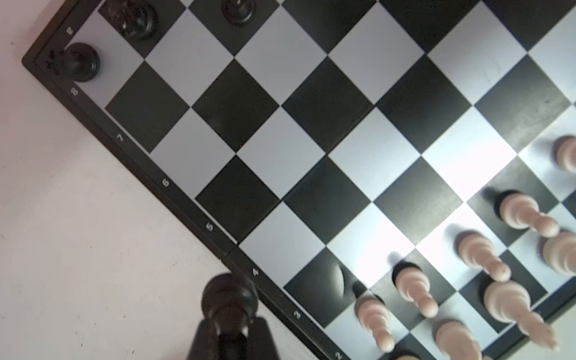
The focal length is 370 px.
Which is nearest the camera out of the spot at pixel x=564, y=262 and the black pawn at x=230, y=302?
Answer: The nearer one is the black pawn at x=230, y=302.
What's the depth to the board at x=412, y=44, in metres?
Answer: I'd say 0.182 m.
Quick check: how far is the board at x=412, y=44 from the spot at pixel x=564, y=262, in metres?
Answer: Around 0.120 m.
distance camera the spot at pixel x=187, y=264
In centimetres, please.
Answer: It's roughly 21.9 cm from the lens.
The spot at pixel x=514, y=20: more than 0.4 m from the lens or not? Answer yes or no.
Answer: No.
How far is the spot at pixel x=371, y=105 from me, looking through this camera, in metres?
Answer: Close to 0.188 m.
